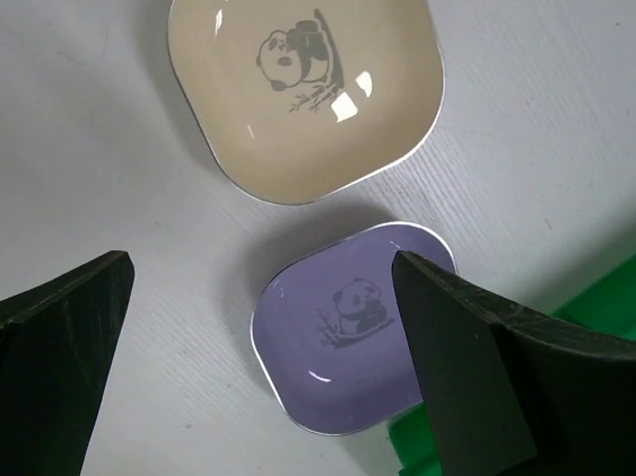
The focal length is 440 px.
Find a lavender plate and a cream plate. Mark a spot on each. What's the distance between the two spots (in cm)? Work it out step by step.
Lavender plate: pixel (328, 335), depth ≈ 32.6 cm
Cream plate: pixel (305, 53), depth ≈ 27.2 cm
Difference across the image ≈ 19.0 cm
Depth difference = 32.6 - 27.2 = 5.4 cm
Total distance = sqrt(difference across the image^2 + depth difference^2) = sqrt(19.0^2 + 5.4^2) = 19.8 cm
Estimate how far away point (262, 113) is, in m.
0.277
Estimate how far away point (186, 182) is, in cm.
28.2
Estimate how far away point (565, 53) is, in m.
0.302
